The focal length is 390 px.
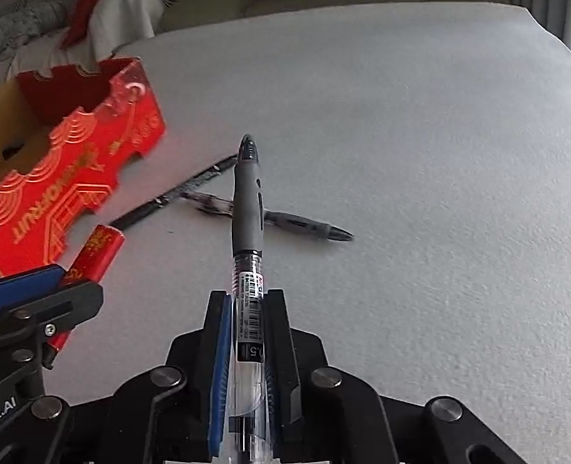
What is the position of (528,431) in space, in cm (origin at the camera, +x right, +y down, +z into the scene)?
(13.0, 10.7, 15.5)

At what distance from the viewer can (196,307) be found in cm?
24.0

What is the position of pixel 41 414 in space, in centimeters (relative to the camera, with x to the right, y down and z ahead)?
(-4.8, 3.9, 6.1)

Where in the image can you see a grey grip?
[246,243]

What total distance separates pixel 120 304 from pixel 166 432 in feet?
0.653

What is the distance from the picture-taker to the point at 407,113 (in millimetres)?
342

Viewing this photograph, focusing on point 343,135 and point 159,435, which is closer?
point 159,435

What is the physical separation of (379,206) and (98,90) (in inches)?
12.20

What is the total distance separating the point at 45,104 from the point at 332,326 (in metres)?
0.446

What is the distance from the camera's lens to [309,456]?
0.241ft

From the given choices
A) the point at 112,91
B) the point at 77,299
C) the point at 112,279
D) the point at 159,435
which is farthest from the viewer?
the point at 112,91

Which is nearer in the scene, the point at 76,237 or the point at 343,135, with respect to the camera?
the point at 76,237

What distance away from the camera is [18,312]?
0.386ft

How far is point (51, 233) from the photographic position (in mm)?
268

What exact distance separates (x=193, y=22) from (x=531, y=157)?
903 millimetres

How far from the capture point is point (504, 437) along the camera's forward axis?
15.7 centimetres

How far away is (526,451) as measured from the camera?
14.8 centimetres

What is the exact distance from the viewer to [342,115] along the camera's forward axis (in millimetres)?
356
